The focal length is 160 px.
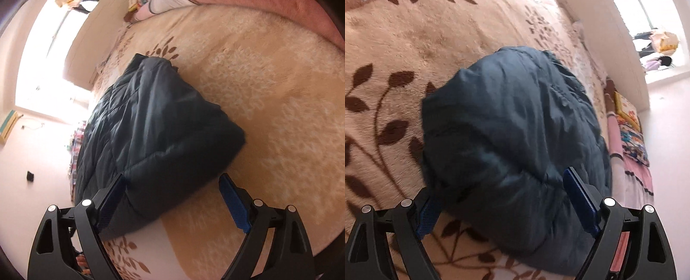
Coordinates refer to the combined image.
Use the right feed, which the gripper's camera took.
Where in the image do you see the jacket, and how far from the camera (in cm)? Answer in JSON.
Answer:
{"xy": [510, 130], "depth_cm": 10.0}

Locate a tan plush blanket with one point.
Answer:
(380, 49)

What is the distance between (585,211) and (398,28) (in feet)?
0.738

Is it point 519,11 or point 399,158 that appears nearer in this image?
point 399,158

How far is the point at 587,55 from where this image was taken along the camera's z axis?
1.153m

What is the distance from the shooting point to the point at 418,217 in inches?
2.46

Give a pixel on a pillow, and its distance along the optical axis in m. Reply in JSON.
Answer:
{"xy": [631, 130], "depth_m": 1.028}

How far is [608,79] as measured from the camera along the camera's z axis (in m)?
1.461

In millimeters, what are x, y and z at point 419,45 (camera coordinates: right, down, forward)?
(-99, -97, 117)

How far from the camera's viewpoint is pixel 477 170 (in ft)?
0.297

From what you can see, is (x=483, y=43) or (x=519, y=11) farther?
(x=519, y=11)

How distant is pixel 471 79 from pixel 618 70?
194.4 centimetres

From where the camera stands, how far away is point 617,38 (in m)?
1.197

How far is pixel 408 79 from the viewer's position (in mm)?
109

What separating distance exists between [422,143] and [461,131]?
0.165 feet

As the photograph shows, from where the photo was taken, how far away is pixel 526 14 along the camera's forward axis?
1.114 feet

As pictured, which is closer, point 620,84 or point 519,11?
point 519,11

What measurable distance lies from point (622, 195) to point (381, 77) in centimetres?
88.9

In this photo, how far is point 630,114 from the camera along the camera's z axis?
125.9cm

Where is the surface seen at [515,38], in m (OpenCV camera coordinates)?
(-0.002, -0.191, 0.255)
